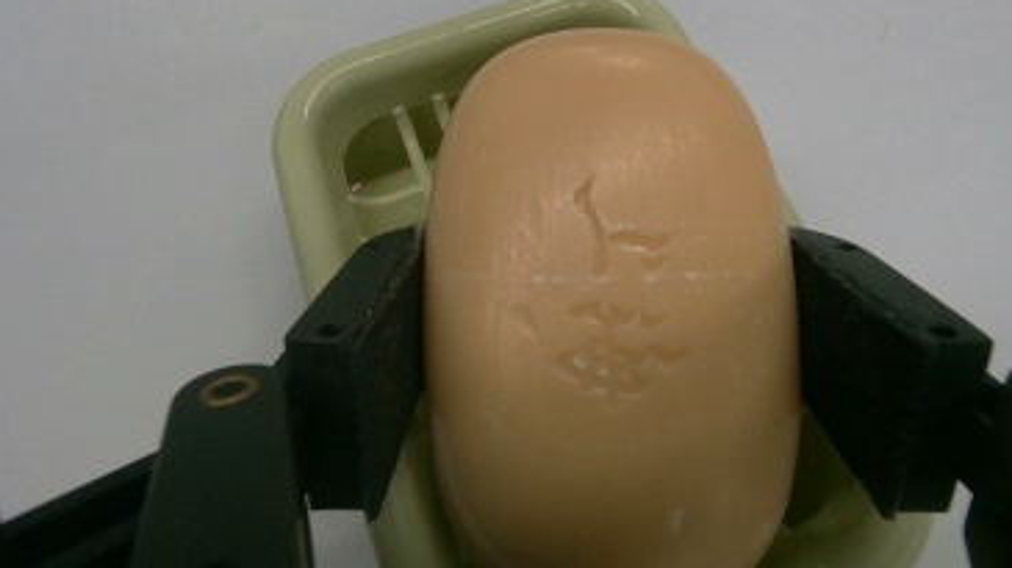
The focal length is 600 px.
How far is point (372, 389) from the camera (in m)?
0.070
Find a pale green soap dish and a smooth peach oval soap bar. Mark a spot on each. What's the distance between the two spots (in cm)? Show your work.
Pale green soap dish: at (367, 106), depth ≈ 12.2 cm
Smooth peach oval soap bar: at (611, 328), depth ≈ 7.4 cm
Offset across the image ≈ 5.8 cm
Depth offset = 12.2 - 7.4 = 4.8 cm
Straight-line distance = √(offset across the image² + depth offset²) = √(5.8² + 4.8²) = 7.5 cm
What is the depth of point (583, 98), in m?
0.084
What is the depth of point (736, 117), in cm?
8.7
